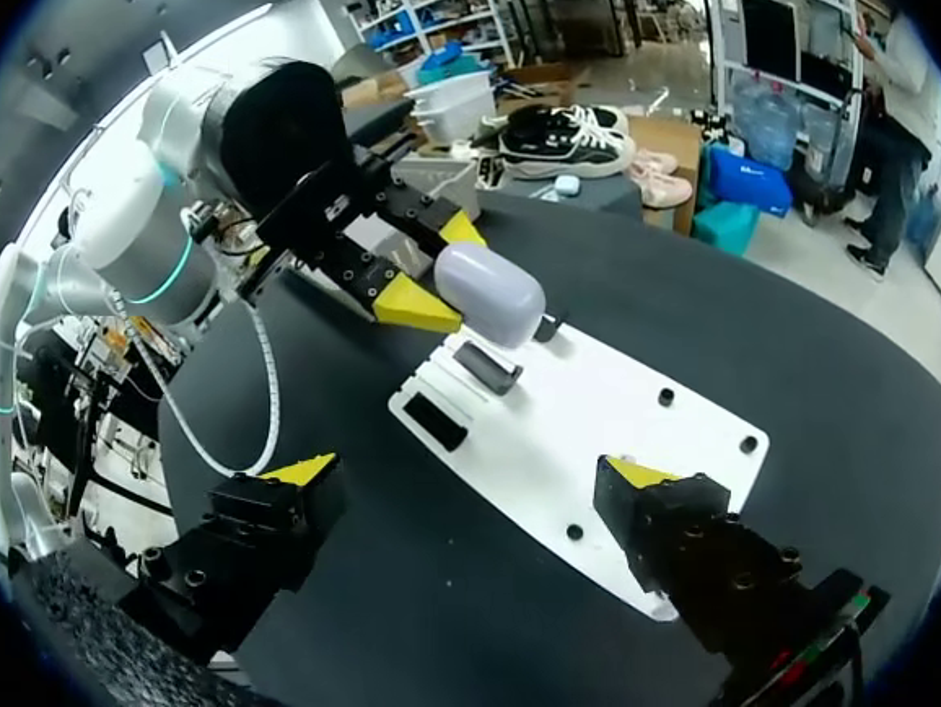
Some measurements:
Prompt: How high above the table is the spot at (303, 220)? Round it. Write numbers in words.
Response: twenty centimetres

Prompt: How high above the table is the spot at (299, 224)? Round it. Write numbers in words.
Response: twenty centimetres

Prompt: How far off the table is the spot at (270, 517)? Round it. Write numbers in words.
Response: twenty-one centimetres

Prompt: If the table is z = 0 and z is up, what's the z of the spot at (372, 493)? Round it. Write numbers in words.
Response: zero centimetres

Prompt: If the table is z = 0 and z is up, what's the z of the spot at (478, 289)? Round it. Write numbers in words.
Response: seventeen centimetres

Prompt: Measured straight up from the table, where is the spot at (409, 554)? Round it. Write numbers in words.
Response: zero centimetres

